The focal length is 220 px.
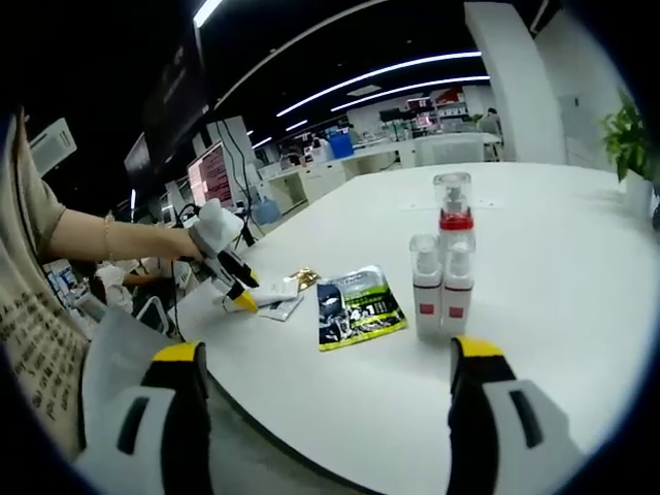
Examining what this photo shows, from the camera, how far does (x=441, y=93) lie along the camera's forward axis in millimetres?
4218

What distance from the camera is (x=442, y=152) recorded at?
101.9 cm

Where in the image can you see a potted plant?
(631, 134)

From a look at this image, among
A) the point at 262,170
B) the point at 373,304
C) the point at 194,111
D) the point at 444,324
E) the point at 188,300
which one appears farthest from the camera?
the point at 262,170

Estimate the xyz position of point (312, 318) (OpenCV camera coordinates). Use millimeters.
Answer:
(-24, 109, 318)

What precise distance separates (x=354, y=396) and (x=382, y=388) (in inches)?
1.18

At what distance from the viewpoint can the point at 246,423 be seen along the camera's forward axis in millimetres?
181

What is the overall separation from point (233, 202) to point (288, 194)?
354.6 centimetres

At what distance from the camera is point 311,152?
117.49 inches

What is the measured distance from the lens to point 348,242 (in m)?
0.505

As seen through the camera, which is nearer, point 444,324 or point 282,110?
point 444,324

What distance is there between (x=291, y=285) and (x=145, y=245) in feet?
0.889

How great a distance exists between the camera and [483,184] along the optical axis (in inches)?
22.24

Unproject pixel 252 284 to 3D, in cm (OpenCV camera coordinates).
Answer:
(-15.1, 7.4, 40.6)

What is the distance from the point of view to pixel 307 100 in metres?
4.363

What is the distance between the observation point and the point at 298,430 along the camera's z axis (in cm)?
16.0

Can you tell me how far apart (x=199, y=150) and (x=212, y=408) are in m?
5.457

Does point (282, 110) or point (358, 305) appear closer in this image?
point (358, 305)
